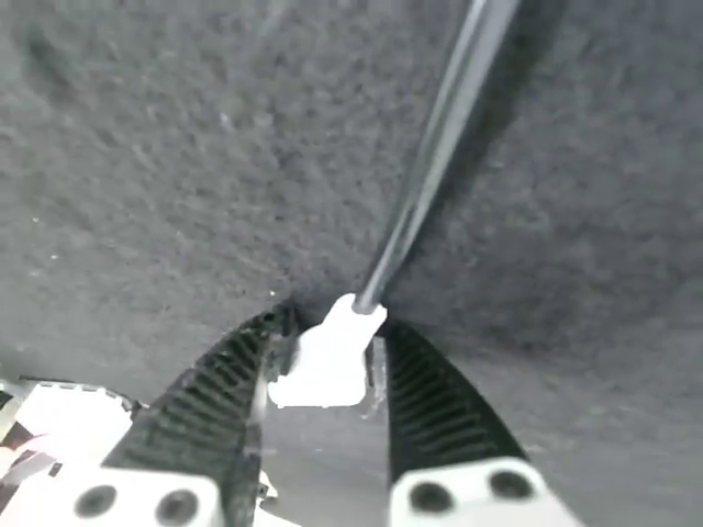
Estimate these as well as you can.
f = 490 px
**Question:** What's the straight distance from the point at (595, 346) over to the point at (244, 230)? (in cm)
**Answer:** About 7.6 cm apart.

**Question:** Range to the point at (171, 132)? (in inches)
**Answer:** Roughly 3.5 in from the viewpoint.

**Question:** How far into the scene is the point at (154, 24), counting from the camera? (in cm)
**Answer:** Roughly 7.2 cm from the viewpoint.

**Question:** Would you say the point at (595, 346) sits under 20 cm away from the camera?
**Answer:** yes

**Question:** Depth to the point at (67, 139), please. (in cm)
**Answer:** Roughly 10.0 cm.

